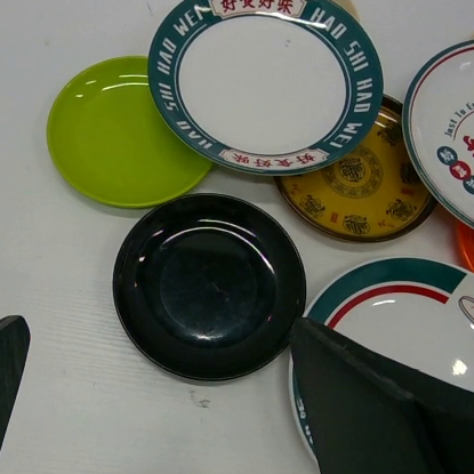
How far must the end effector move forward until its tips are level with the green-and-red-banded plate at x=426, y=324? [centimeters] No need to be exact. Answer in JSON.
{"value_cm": 11}

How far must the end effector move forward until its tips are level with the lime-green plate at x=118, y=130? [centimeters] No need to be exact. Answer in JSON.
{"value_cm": 27}

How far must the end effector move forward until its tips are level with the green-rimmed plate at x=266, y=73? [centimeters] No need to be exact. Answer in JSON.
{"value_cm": 31}

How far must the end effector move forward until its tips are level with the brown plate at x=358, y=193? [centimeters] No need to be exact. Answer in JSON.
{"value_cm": 22}

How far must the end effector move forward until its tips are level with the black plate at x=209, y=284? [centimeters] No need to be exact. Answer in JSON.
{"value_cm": 14}

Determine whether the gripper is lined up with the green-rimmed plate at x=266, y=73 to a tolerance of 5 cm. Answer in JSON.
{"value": false}

